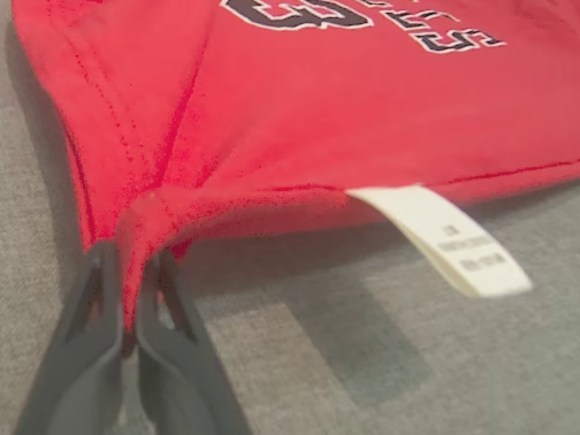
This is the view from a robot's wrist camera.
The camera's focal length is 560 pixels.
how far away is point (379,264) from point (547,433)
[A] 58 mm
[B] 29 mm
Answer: [A] 58 mm
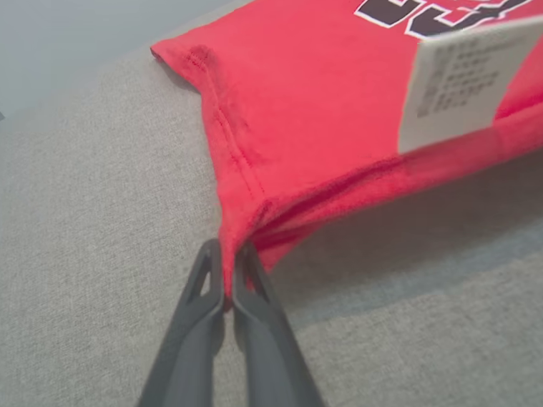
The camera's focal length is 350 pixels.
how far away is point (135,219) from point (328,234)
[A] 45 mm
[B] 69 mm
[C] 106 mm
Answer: [C] 106 mm
